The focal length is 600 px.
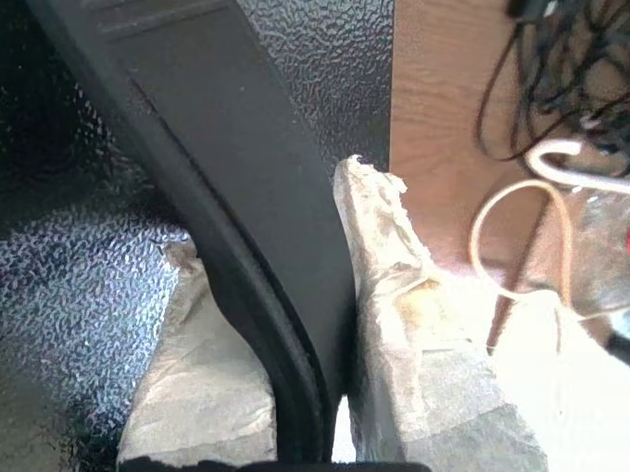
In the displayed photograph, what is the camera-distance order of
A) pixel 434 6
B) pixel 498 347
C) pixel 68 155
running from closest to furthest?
pixel 68 155 < pixel 434 6 < pixel 498 347

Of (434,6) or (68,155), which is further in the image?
(434,6)

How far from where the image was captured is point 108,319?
275 mm

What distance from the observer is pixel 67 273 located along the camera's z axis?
255mm

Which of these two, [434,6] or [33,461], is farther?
[434,6]

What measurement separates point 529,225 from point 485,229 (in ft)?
0.261

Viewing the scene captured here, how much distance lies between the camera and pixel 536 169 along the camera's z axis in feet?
2.255

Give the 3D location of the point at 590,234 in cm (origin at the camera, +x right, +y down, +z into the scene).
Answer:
(34.6, -0.2, 80.0)

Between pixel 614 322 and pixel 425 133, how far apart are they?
520 mm

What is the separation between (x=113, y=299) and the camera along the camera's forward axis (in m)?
0.271

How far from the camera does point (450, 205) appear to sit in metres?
0.660

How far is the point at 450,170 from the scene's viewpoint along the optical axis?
25.36 inches

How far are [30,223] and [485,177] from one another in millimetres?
538

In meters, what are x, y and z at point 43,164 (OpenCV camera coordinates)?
(-0.112, -0.029, 0.234)

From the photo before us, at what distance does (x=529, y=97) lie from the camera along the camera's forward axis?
0.663m

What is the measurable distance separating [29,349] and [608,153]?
0.696 meters

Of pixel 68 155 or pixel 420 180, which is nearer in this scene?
pixel 68 155

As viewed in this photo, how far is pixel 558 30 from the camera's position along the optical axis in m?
0.628

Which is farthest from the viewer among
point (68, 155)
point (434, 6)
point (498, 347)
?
point (498, 347)

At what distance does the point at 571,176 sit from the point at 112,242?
0.582m

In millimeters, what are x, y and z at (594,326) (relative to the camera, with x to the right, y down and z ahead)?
(398, 129, 912)

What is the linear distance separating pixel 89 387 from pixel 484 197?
51.0 cm

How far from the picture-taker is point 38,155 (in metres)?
0.231
